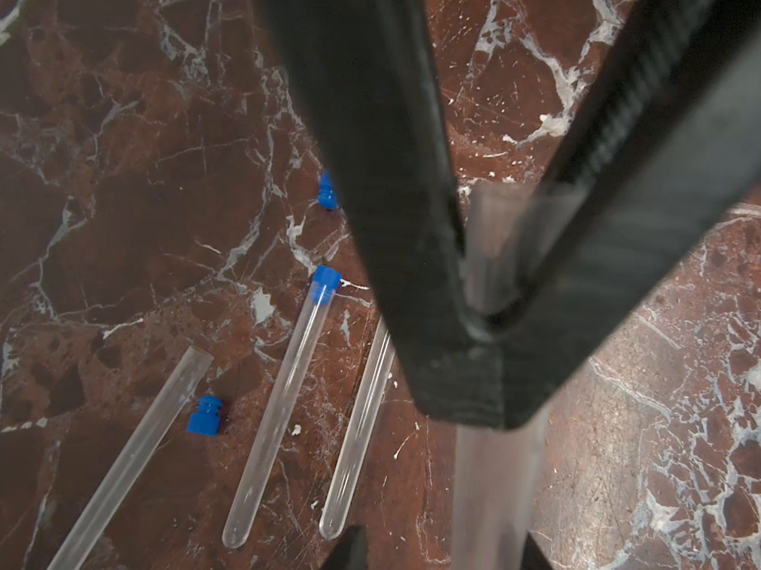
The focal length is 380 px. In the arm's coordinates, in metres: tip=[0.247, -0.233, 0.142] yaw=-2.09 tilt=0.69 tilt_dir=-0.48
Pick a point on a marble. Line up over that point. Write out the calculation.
Marble: at (119, 229)
Where the gripper would land: (443, 471)
Offset right in the image ≈ -0.220 m
Offset up in the image ≈ 0.146 m
Image right, in the arm's axes = (cos(yaw), sin(yaw)) = (cos(-2.09), sin(-2.09)) = (-0.496, -0.868)
Image up, in the arm's axes = (-sin(yaw), cos(yaw)) = (0.868, -0.496)
Move = offset right * image right + offset up * image up = -0.220 * (-0.496, -0.868) + 0.146 * (0.868, -0.496) = (0.236, 0.119) m
New position = tip + move = (0.247, -0.233) + (0.236, 0.119) = (0.483, -0.114) m
Length of the move = sqrt(0.236^2 + 0.119^2) = 0.264 m
Lined up before moving (within 0.02 m)? 0.264 >= 0.02, so no
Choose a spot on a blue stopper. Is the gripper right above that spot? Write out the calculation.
Blue stopper: at (205, 420)
Where the gripper would land: (443, 471)
Offset right in the image ≈ -0.139 m
Offset up in the image ≈ 0.028 m
Image right, in the arm's axes = (cos(yaw), sin(yaw)) = (cos(-2.09), sin(-2.09)) = (-0.496, -0.868)
Image up, in the arm's axes = (-sin(yaw), cos(yaw)) = (0.868, -0.496)
Move = offset right * image right + offset up * image up = -0.139 * (-0.496, -0.868) + 0.028 * (0.868, -0.496) = (0.093, 0.107) m
New position = tip + move = (0.247, -0.233) + (0.093, 0.107) = (0.340, -0.126) m
Length of the move = sqrt(0.093^2 + 0.107^2) = 0.142 m
Lined up (within 0.02 m)? 0.142 >= 0.02, so no
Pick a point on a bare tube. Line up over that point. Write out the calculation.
Bare tube: at (194, 364)
Where the gripper would land: (443, 471)
Offset right in the image ≈ -0.151 m
Offset up in the image ≈ 0.059 m
Image right, in the arm's axes = (cos(yaw), sin(yaw)) = (cos(-2.09), sin(-2.09)) = (-0.496, -0.868)
Image up, in the arm's axes = (-sin(yaw), cos(yaw)) = (0.868, -0.496)
Move = offset right * image right + offset up * image up = -0.151 * (-0.496, -0.868) + 0.059 * (0.868, -0.496) = (0.126, 0.102) m
New position = tip + move = (0.247, -0.233) + (0.126, 0.102) = (0.373, -0.131) m
Length of the move = sqrt(0.126^2 + 0.102^2) = 0.162 m
Lined up before moving (within 0.02 m)? 0.162 >= 0.02, so no
